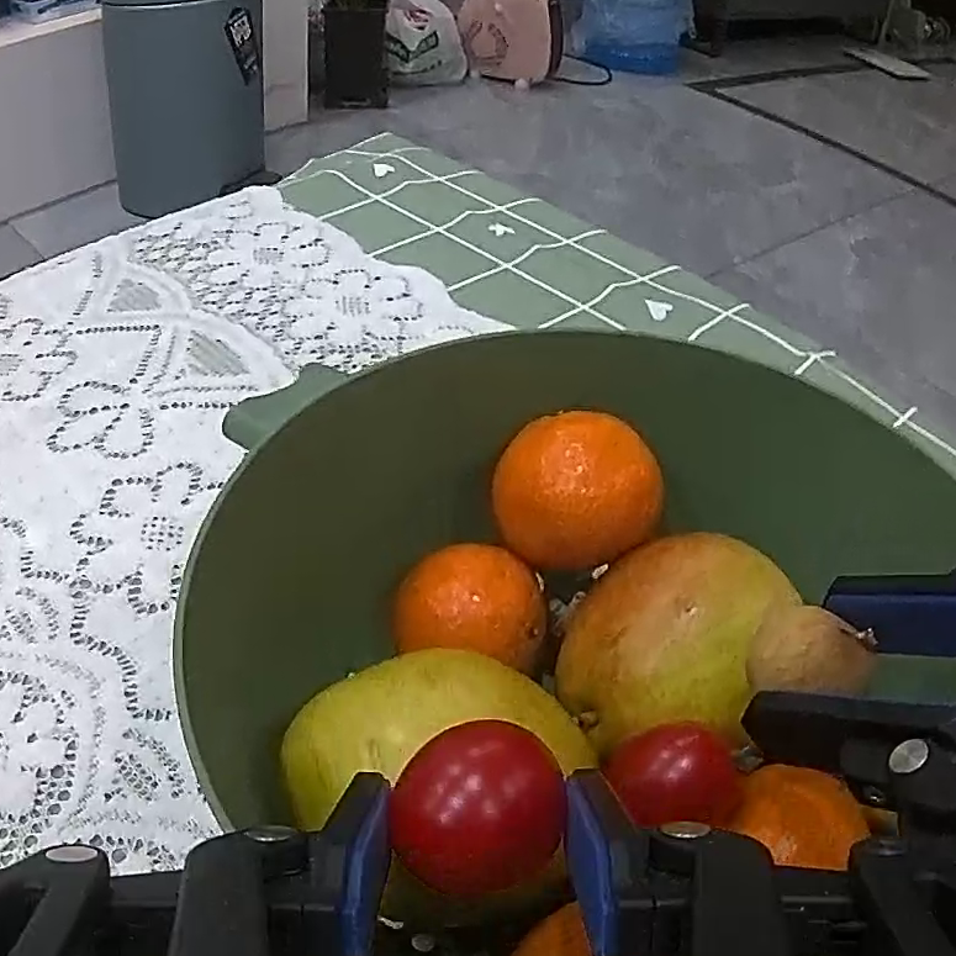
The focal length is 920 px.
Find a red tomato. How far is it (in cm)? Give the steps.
Position in the image: (479, 806)
Endpoints: (478, 722), (478, 894)
Span in the image = 894 - 722 = 172 px
True span ≈ 2.8 cm
Depth = focal length × true span / span in the image = 920 × 2.8 / 172 = 15.0 cm
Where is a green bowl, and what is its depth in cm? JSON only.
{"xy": [369, 471], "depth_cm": 23.2}
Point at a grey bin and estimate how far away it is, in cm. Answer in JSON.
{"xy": [184, 20], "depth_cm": 107.8}
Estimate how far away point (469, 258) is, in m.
0.440
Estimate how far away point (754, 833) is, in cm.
19.0
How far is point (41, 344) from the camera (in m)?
0.367
